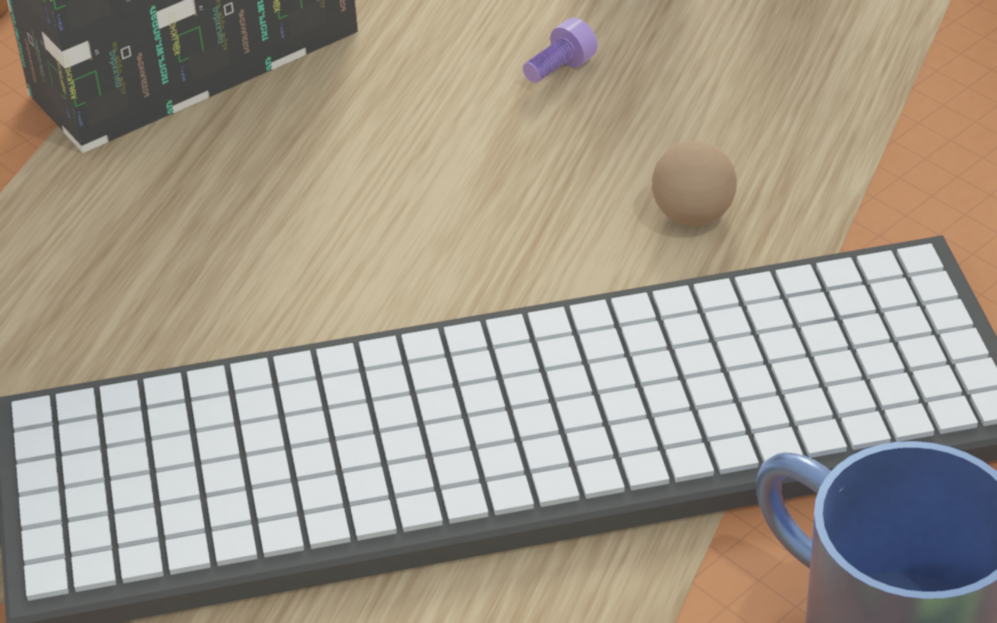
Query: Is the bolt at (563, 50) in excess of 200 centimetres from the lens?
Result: No.
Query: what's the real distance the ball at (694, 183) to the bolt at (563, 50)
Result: 14.1 centimetres.
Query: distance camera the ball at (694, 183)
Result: 106.2 centimetres.
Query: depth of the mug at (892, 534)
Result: 91.1 centimetres.
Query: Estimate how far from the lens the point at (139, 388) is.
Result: 100.5 centimetres.
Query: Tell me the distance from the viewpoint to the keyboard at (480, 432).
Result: 97.4 centimetres.
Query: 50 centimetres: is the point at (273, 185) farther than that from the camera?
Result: Yes.
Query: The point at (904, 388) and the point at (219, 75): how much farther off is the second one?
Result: 18.8 centimetres.
